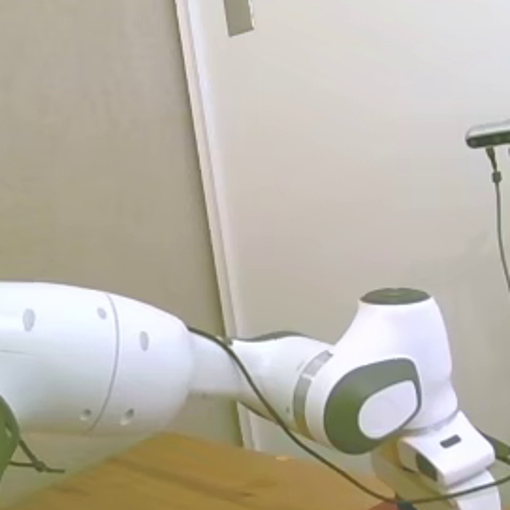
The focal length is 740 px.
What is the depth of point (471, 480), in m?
0.709
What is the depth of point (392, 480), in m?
0.846
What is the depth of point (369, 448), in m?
0.673
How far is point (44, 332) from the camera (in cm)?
48.0
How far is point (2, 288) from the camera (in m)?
0.485
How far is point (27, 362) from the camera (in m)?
0.474
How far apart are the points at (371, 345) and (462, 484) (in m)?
0.164
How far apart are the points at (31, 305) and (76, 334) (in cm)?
3.4
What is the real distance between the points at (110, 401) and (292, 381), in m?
0.224
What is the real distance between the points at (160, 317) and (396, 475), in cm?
39.8
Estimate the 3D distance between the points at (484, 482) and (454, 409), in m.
0.077
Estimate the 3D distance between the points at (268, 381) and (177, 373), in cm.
19.9
